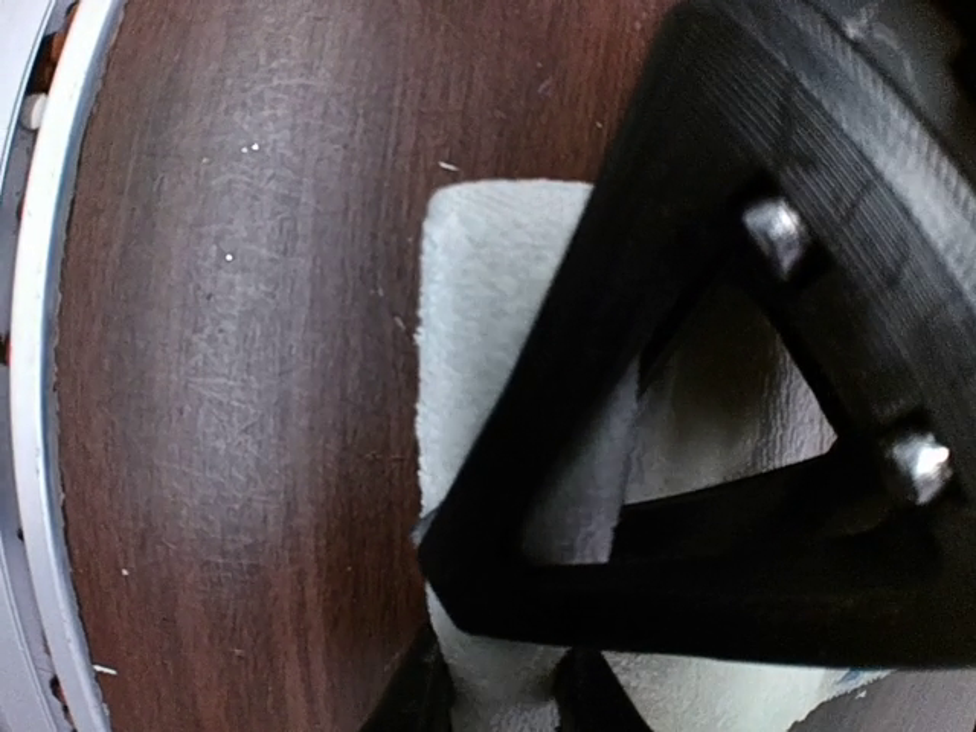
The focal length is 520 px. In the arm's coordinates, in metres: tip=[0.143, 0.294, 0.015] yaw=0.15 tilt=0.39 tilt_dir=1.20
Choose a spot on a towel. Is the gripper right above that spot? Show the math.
Towel: at (729, 412)
Where the gripper would land: (503, 639)
Error right in the image ≈ 0.052 m
Error up in the image ≈ 0.042 m
Image right, in the arm's axes = (cos(yaw), sin(yaw)) = (cos(0.15), sin(0.15)) = (0.989, 0.149)
Image up, in the arm's axes = (-sin(yaw), cos(yaw)) = (-0.149, 0.989)
Move = error right × image right + error up × image up = 0.052 × (0.989, 0.149) + 0.042 × (-0.149, 0.989) = (0.045, 0.049) m
Goal = tip + move = (0.143, 0.294) + (0.045, 0.049) = (0.188, 0.343) m
Distance to move = √(0.045² + 0.049²) = 0.067 m
Lined up (within 0.02 m)? 0.067 ≥ 0.02, so no
